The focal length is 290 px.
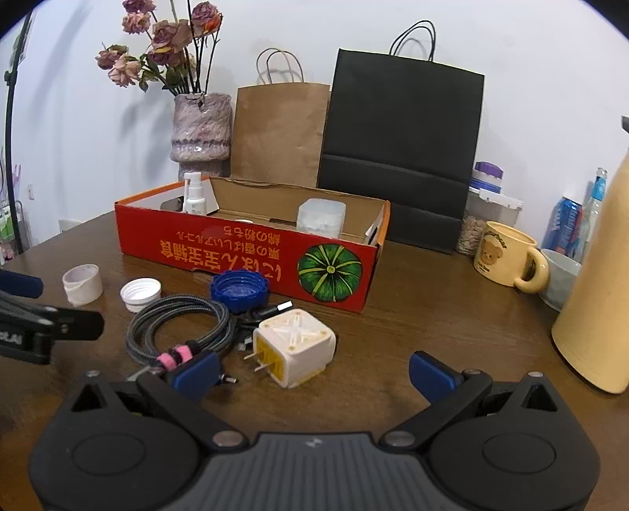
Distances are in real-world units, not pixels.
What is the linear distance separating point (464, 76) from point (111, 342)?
0.585m

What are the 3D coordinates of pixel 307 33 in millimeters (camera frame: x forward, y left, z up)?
(451, 18, 534)

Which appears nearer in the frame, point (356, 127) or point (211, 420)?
point (211, 420)

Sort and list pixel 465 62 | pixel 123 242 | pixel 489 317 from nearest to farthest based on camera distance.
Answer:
pixel 489 317 → pixel 123 242 → pixel 465 62

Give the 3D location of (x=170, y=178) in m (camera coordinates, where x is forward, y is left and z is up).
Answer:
(0.691, 0.397, 0.289)

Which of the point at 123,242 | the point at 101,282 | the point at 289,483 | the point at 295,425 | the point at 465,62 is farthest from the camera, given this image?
the point at 465,62

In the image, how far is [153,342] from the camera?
20.7 centimetres

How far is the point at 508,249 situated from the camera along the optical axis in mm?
365

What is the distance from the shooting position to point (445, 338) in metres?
0.260

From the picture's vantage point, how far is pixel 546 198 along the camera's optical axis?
1.549ft

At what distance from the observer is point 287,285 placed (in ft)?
0.938

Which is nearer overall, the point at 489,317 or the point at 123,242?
the point at 489,317

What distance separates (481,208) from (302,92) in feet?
1.287

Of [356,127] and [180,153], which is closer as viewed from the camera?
[356,127]

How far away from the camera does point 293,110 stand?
1.603ft

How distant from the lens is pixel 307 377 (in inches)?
7.79

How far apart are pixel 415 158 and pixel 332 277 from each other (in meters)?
0.296

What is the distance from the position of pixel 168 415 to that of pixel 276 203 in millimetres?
464

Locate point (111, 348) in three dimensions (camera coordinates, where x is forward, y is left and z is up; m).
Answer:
(0.191, 0.166, -0.052)

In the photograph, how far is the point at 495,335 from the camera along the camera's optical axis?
270 mm

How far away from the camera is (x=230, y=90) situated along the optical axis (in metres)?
0.549

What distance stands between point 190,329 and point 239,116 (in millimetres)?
503

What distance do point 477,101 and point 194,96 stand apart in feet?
1.686
